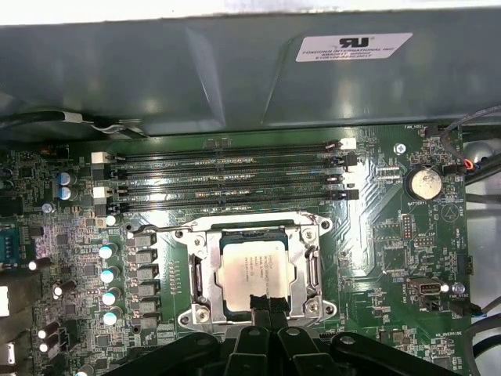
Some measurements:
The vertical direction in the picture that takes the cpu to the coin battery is up.
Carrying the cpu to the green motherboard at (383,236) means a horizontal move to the right in the frame.
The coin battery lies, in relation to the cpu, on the right side of it in the image.
